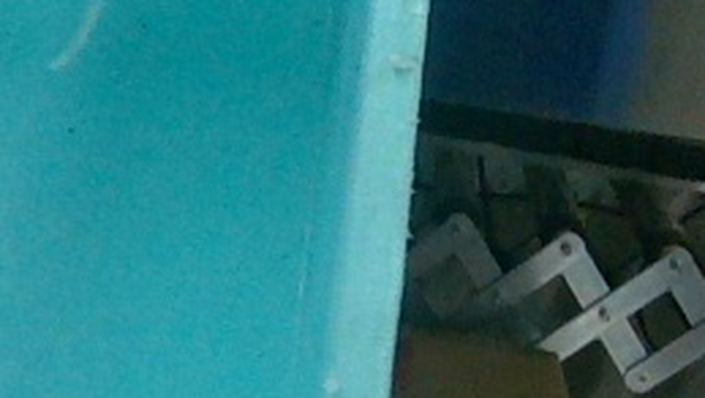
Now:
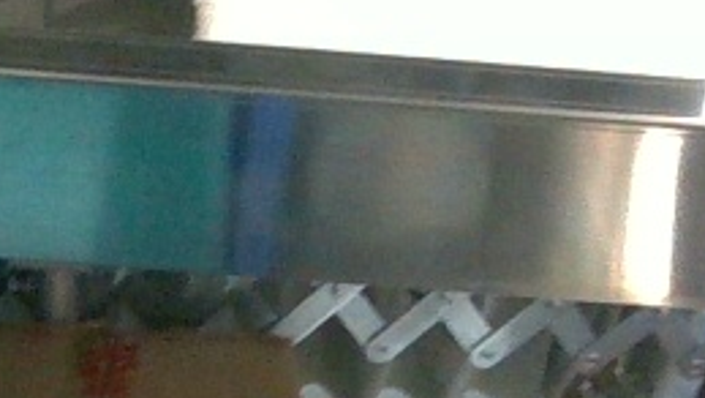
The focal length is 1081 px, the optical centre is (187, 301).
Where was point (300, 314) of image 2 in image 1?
[565, 334]
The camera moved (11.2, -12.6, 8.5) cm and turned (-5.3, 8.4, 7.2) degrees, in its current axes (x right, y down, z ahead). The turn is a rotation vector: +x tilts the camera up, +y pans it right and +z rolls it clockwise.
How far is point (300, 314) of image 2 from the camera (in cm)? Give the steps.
Match in image 1: (565, 334)
Lens distortion: small
With the camera's turn undone = (565, 334) rotated by (5.3, -8.4, -7.2) degrees = (391, 198)
Parallax in y = 198 − 314 = -116 px
Pixels from centre = 198 − 301 = -103 px
Depth = (focal length × move down − pixels from centre × move ahead) / parallax = (1081 × (-12.6) − (-103) × 8.5) / (-116) = (-13620.6 − (-875.5)) / (-116) = -12745.1 / (-116) = 109.9 cm
